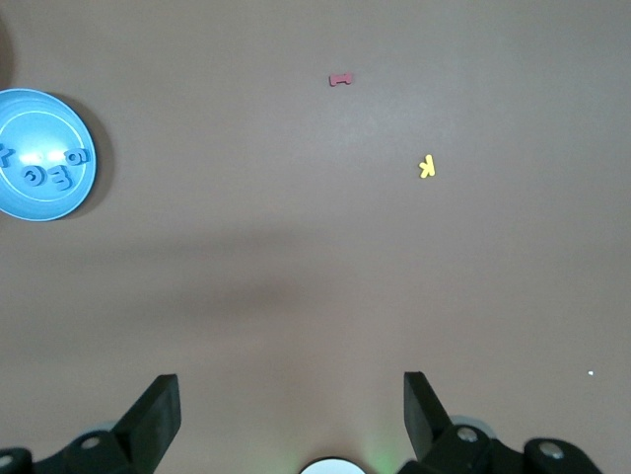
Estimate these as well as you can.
The dark red letter located at [342, 79] sits 57.8cm from the camera.
Between the spot at pixel [26, 454] and the blue plate located at [50, 202], the object deeper in the scene is the blue plate located at [50, 202].
The distance between the lens and the spot at pixel [270, 161] is 60.1cm.
Of the pair the spot at pixel [241, 377] and the spot at pixel [129, 86], the one farther out is the spot at pixel [241, 377].
The estimated depth of the spot at pixel [154, 262] from the camera is 63.1cm.
Looking through the camera, the spot at pixel [471, 140] is about 59.5cm away.
The spot at pixel [131, 120] lies at roughly 59.0cm from the camera.
